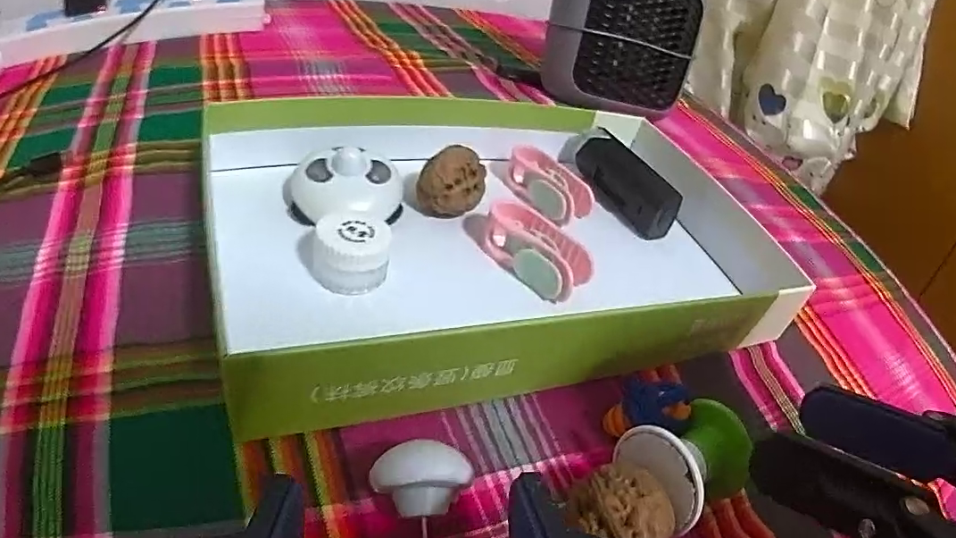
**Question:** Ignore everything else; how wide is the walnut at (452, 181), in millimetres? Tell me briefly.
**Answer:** Width-wise, the walnut at (452, 181) comes in at 28 millimetres.

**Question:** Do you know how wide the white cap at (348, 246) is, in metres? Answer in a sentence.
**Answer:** The true width of the white cap at (348, 246) is 0.026 metres.

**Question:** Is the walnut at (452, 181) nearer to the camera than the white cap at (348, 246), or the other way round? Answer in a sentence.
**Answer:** Between the white cap at (348, 246) and the walnut at (452, 181), the lens is nearest to the white cap.

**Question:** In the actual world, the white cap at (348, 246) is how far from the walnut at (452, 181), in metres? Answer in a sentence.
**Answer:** The 3D distance between the white cap at (348, 246) and the walnut at (452, 181) comes to 0.061 metres.

